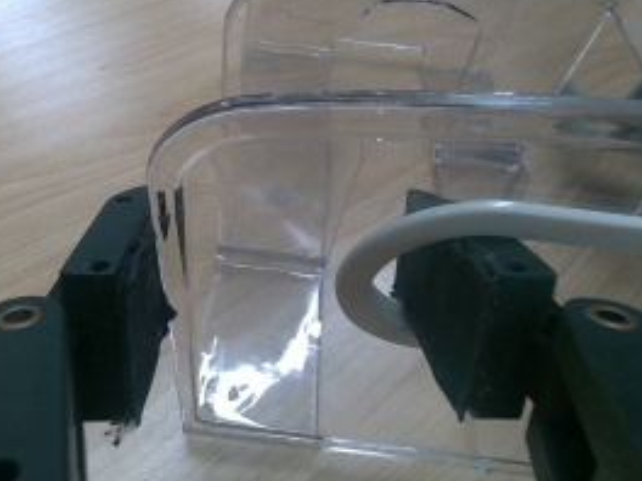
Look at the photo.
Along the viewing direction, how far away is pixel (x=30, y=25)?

About 30.6 centimeters.

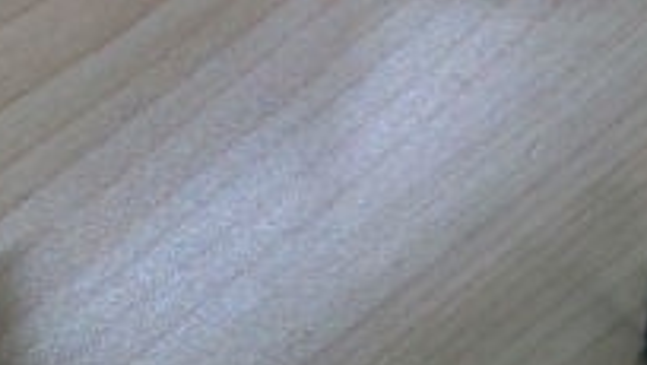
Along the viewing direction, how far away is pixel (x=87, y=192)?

About 10.2 centimeters.

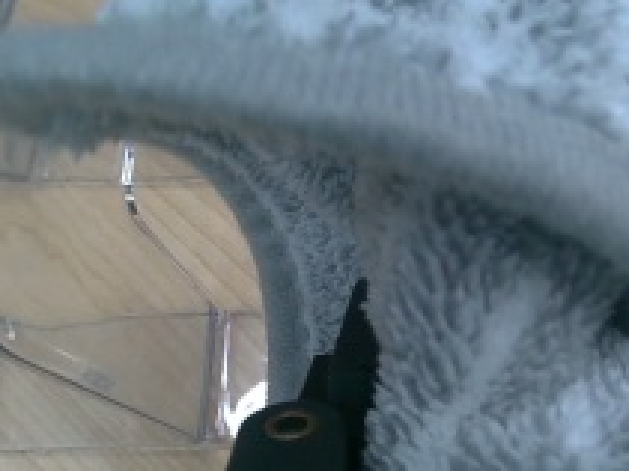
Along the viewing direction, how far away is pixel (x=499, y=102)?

About 6.3 centimeters.

